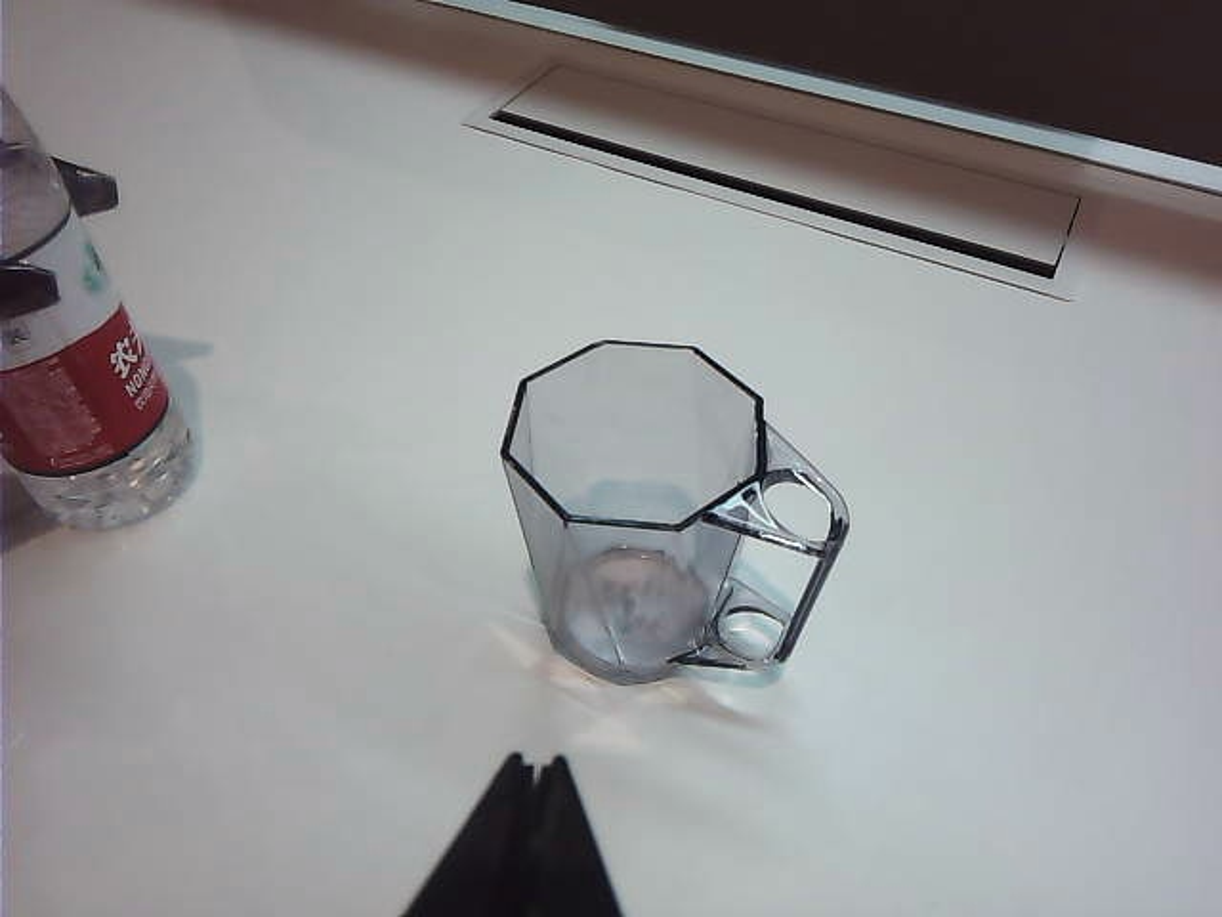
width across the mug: 9.1 centimeters.
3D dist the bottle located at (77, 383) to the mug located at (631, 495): 19.8 centimeters.
